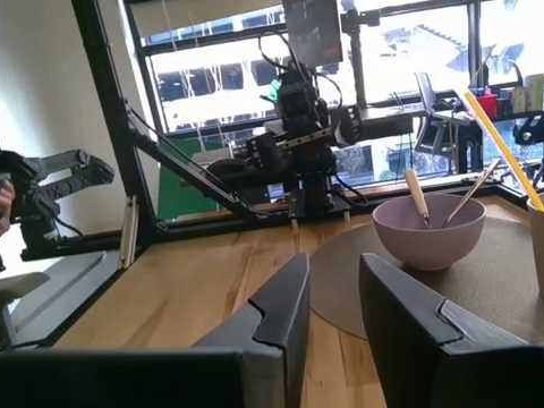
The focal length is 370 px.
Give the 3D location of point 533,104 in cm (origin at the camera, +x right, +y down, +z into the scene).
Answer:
(153.1, -58.3, 202.3)

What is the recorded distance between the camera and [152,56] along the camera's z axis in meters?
3.154

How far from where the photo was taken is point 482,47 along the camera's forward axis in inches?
120.04

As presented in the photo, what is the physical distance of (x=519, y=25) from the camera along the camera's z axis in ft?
9.760

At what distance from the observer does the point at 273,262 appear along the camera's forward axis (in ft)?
1.984

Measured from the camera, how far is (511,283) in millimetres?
413

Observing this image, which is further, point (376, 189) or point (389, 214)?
point (376, 189)

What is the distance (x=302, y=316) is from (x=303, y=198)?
696 mm

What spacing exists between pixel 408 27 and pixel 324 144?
121.49 inches

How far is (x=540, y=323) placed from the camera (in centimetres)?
34.1

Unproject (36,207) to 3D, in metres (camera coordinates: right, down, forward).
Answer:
(-0.466, 0.008, 0.770)

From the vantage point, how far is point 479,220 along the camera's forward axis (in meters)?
0.427

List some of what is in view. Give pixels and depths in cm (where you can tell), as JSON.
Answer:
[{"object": "pale handle", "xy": [418, 196], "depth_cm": 54.4}, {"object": "yellow stick", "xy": [501, 136]}, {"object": "purple bowl", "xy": [430, 231], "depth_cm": 42.2}]

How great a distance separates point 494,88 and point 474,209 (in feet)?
7.727

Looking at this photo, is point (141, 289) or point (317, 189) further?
point (317, 189)

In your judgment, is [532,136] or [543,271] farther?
[532,136]

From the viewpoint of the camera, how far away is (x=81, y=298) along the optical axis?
0.608m

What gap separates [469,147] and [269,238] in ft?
7.824
